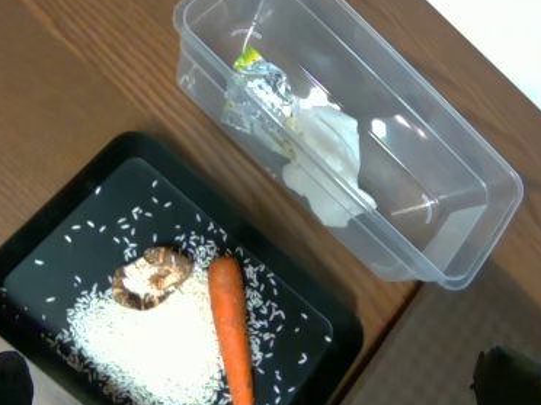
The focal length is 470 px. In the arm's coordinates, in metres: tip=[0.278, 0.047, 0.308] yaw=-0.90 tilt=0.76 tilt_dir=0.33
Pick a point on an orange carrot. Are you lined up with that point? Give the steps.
Orange carrot: pixel (227, 291)
Where the gripper would land if lowered vertically: (138, 337)
Error right in the picture: about 0.068 m
Error up in the picture: about 0.037 m
Picture right, in the arm's axes = (cos(yaw), sin(yaw)) = (cos(-0.90), sin(-0.90)) = (0.622, -0.783)
Picture up, in the arm's axes = (-sin(yaw), cos(yaw)) = (0.783, 0.622)
Move = error right * picture right + error up * picture up = 0.068 * (0.622, -0.783) + 0.037 * (0.783, 0.622) = (0.071, -0.030) m
Goal = tip + move = (0.278, 0.047) + (0.071, -0.030) = (0.349, 0.017) m
Length of the move = sqrt(0.071^2 + (-0.030)^2) = 0.077 m
Lined up (within 0.02 m)? 0.077 >= 0.02, so no
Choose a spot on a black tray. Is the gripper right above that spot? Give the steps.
Black tray: pixel (137, 172)
Where the gripper would land if lowered vertically: (138, 337)
Error right in the picture: about -0.010 m
Error up in the picture: about 0.141 m
Picture right, in the arm's axes = (cos(yaw), sin(yaw)) = (cos(-0.90), sin(-0.90)) = (0.622, -0.783)
Picture up, in the arm's axes = (-sin(yaw), cos(yaw)) = (0.783, 0.622)
Move = error right * picture right + error up * picture up = -0.010 * (0.622, -0.783) + 0.141 * (0.783, 0.622) = (0.104, 0.096) m
Goal = tip + move = (0.278, 0.047) + (0.104, 0.096) = (0.382, 0.143) m
Length of the move = sqrt(0.104^2 + 0.096^2) = 0.142 m
Lined up (within 0.02 m)? 0.142 >= 0.02, so no
